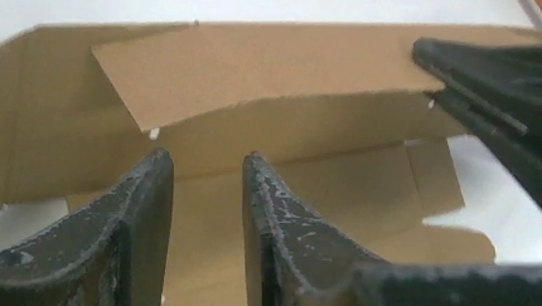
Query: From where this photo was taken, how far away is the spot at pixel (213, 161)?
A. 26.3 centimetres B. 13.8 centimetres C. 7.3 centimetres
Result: A
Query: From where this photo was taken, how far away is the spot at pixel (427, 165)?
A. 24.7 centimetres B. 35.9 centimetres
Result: B
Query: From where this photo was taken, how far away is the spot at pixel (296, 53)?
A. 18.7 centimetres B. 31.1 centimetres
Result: A
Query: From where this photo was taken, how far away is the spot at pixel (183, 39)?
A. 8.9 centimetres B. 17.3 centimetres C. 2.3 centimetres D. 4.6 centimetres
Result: B
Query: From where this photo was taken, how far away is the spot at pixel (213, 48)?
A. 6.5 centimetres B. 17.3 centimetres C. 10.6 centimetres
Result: B
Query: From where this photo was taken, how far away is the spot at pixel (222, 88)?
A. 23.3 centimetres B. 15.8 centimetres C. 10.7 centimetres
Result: B
